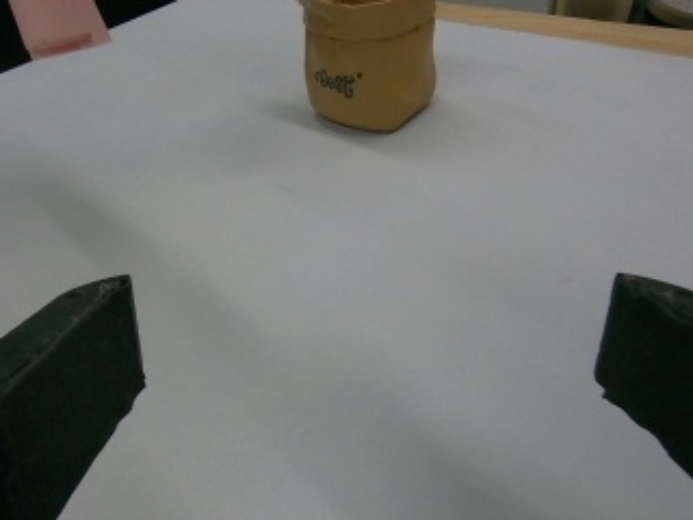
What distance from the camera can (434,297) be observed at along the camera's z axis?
19.8cm

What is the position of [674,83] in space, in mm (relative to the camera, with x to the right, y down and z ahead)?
(199, -107, 293)

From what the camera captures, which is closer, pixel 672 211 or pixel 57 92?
pixel 672 211

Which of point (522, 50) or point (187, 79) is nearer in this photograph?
point (522, 50)

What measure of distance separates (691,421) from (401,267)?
142mm

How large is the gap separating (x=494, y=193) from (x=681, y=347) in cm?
17.2

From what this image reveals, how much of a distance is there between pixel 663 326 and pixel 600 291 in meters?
0.121

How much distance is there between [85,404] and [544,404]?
14.1cm

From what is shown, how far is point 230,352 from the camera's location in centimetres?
19.1

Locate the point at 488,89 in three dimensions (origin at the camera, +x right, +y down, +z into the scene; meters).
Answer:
(0.095, -0.114, 0.319)

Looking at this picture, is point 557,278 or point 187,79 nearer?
point 557,278

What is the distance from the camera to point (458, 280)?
0.666ft

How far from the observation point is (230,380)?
0.182 m

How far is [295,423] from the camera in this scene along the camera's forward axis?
0.166 meters

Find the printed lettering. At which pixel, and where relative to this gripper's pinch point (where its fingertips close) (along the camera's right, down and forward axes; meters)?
[338, 81], offset (-0.008, -0.112, 0.166)

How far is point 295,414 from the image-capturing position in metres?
0.168

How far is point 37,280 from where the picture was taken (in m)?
0.240

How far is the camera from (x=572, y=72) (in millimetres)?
321
